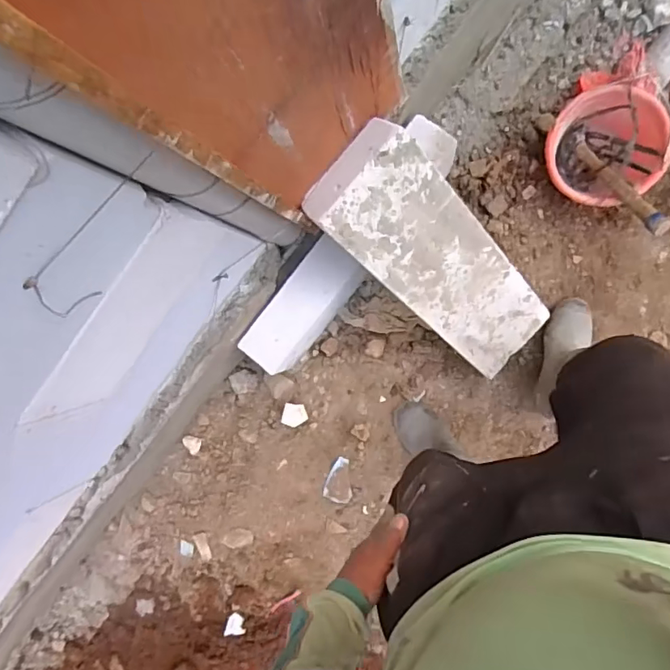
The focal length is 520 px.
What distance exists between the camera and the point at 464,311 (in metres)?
1.037

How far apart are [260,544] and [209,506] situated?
0.157 meters

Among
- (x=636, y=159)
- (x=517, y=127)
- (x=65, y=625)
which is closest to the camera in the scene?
(x=636, y=159)

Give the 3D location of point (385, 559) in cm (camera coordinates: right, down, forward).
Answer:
(5.7, 25.3, 58.7)

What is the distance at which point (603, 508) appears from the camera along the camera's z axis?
19.65 inches

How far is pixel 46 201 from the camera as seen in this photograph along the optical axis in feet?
1.413

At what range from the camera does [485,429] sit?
1.257 meters

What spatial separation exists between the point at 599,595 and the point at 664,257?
101.5 centimetres

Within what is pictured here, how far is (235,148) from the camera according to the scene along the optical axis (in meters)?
0.592

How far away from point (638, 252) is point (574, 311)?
0.194 metres

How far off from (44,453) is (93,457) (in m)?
0.204

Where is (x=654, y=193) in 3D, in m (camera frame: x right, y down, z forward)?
(0.755, -0.334, 1.230)

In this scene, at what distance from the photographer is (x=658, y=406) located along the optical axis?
577 millimetres

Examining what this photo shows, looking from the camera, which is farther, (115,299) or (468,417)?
(468,417)

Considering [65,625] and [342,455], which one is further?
[65,625]

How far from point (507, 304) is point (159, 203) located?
29.10 inches

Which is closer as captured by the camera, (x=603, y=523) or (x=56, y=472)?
(x=603, y=523)

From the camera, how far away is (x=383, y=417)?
1.251 meters

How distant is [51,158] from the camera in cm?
41.2

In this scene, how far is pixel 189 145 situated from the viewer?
0.461 m

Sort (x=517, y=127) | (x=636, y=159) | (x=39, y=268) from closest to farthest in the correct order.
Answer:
(x=39, y=268)
(x=636, y=159)
(x=517, y=127)

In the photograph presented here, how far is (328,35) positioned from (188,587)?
131.3cm

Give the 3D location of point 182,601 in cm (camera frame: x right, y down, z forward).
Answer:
(-39.8, 69.5, 135.6)
